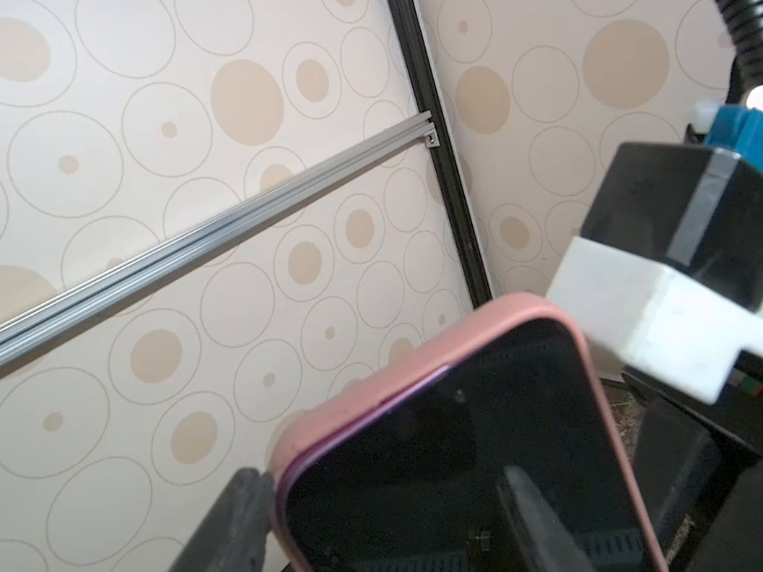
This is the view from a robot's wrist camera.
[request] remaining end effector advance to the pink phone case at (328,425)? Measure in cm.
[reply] Around 1.0 cm forward.
